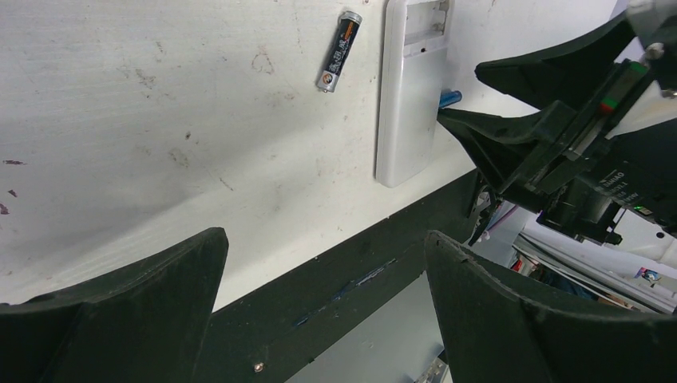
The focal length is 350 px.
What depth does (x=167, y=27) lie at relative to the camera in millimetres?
130

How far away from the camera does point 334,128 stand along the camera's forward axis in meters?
0.217

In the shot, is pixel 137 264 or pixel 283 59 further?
pixel 283 59

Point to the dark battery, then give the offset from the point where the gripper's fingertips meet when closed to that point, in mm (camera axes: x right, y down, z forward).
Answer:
(338, 50), offset (6, -94, 34)

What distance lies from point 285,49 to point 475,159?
173 mm

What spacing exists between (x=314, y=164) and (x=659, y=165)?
18.9 centimetres

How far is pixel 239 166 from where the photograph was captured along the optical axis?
0.592 feet

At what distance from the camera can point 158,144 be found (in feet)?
0.483

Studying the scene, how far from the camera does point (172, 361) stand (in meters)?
0.101

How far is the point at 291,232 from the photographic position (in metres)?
0.233

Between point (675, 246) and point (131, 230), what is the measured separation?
0.495 m

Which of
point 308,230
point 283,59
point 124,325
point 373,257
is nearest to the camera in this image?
point 124,325

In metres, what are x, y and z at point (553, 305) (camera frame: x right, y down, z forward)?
(0.044, 0.022, 0.070)

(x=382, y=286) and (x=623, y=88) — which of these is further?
(x=382, y=286)

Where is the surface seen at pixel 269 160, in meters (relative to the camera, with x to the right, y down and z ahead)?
(-0.038, -0.020, 0.193)

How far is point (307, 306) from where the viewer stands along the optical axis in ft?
0.941

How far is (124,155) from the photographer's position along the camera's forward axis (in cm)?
14.0

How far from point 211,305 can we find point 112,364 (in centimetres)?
5.8
